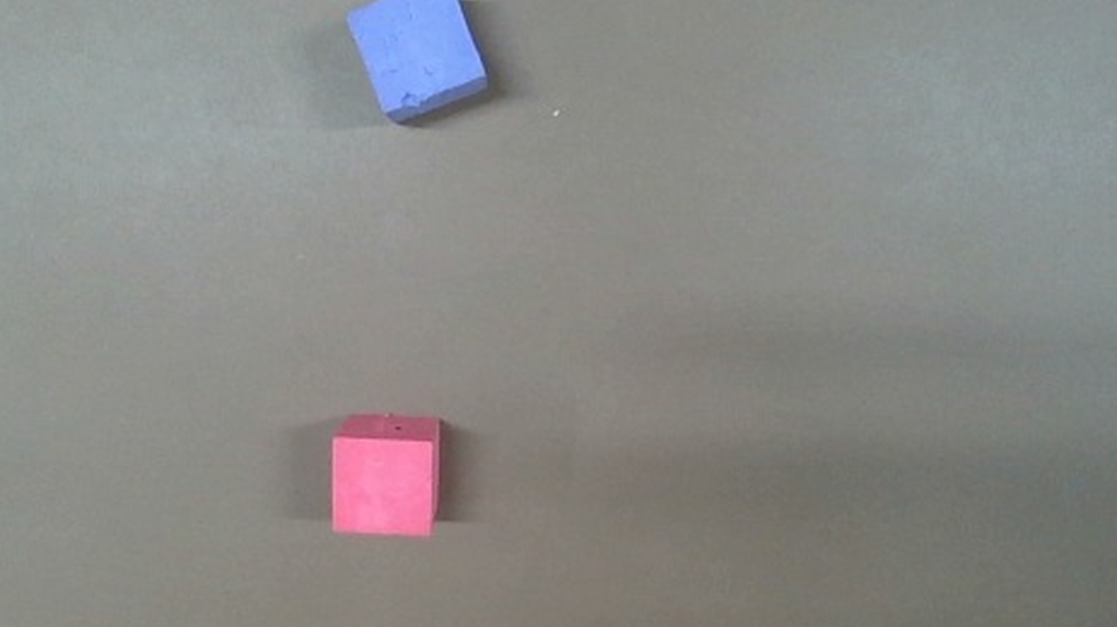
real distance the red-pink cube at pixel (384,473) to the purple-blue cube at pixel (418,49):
243 mm
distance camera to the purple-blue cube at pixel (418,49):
516 mm
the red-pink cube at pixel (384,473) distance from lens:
555 mm
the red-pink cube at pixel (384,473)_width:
65 mm
